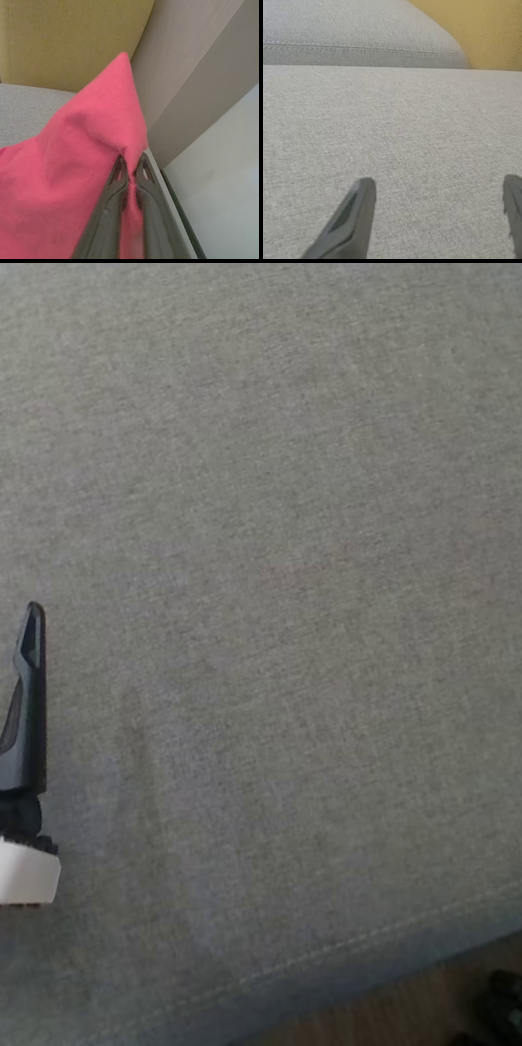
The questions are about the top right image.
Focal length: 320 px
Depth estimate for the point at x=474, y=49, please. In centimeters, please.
67.6 cm
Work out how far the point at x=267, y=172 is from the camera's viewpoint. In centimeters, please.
18.0 cm
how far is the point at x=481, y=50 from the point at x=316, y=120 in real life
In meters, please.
0.507 m
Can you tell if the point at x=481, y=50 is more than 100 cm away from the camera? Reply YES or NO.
NO
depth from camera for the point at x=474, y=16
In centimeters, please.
66.6 cm
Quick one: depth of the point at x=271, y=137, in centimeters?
20.6 cm
